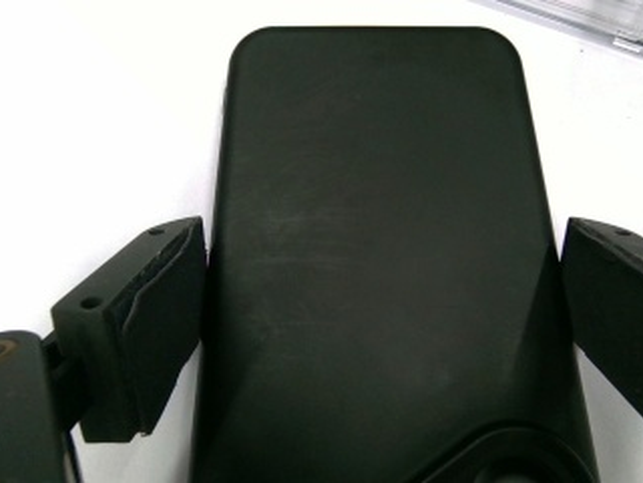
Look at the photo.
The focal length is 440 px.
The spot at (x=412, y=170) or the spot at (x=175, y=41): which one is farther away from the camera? The spot at (x=175, y=41).
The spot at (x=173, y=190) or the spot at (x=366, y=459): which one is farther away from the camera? The spot at (x=173, y=190).
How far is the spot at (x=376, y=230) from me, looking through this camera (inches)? 3.5 in.
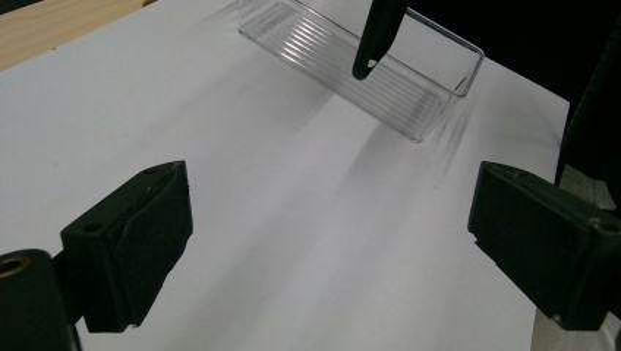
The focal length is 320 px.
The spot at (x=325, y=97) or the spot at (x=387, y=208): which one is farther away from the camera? The spot at (x=325, y=97).
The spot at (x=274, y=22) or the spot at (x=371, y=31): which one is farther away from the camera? The spot at (x=274, y=22).
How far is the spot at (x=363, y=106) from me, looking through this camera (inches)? 14.0 in.
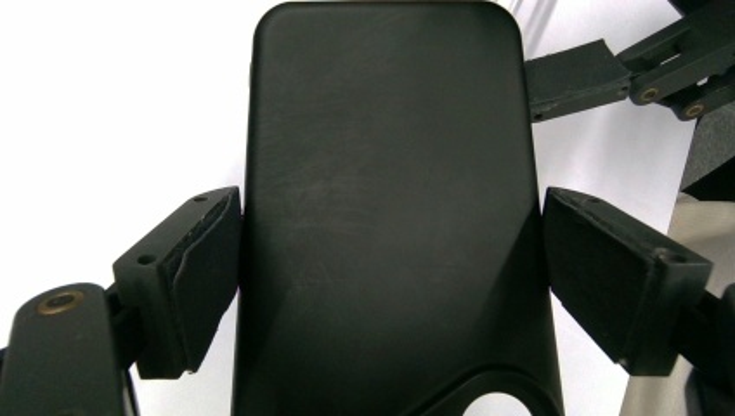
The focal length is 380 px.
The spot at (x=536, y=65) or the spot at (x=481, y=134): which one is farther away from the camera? The spot at (x=536, y=65).
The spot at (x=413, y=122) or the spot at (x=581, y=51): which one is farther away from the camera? The spot at (x=581, y=51).
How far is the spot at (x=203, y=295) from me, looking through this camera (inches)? 2.8 in.
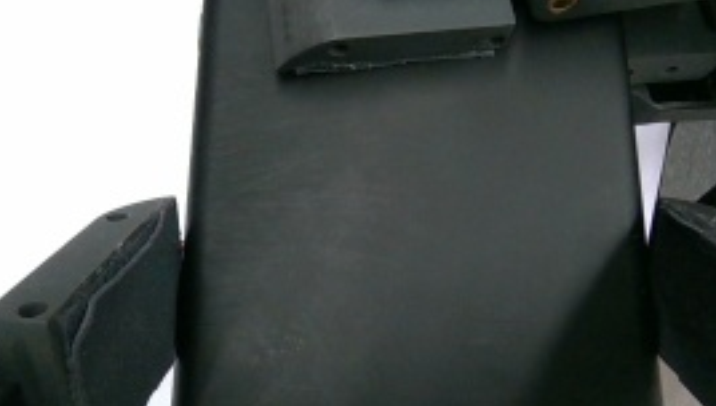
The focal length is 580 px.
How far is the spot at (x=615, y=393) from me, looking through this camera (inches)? 3.2 in.
